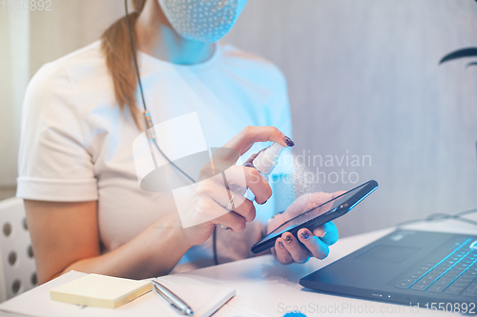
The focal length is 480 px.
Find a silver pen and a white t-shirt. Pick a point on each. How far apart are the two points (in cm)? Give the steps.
Silver pen: pixel (172, 299), depth ~ 45.4 cm
White t-shirt: pixel (109, 132), depth ~ 61.8 cm
Gap in the image plane ~ 19.8 cm
Depth gap = 61.8 - 45.4 = 16.4 cm
Total distance = sqrt(gap in the image plane**2 + depth gap**2) = sqrt(19.8**2 + 16.4**2) = 25.7 cm
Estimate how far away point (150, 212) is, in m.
0.620
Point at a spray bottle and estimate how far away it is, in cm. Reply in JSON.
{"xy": [262, 166], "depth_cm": 48.4}
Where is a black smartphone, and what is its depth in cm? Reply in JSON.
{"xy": [318, 215], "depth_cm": 48.7}
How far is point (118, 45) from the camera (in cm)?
64.7
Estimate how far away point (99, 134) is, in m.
0.621
